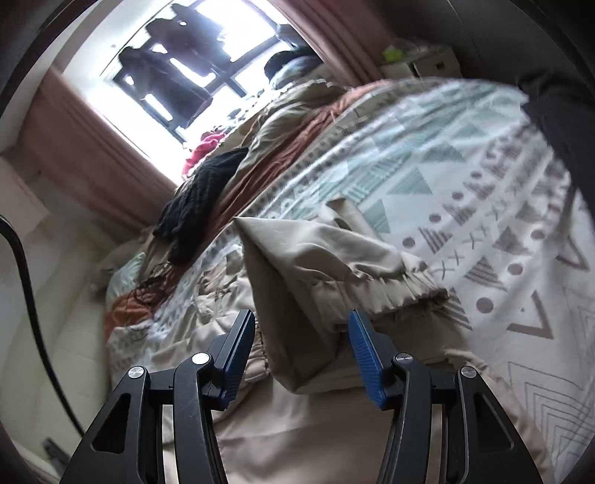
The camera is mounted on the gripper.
Tell me: the point at (258, 376) or the point at (226, 126), which is nearer the camera?
Answer:
point at (258, 376)
Tell me: the point at (165, 92) or the point at (290, 168), which is nearer the camera?
Answer:
point at (290, 168)
Tell me: the point at (326, 234) or the point at (392, 159), which is nearer the camera?
Answer:
point at (326, 234)
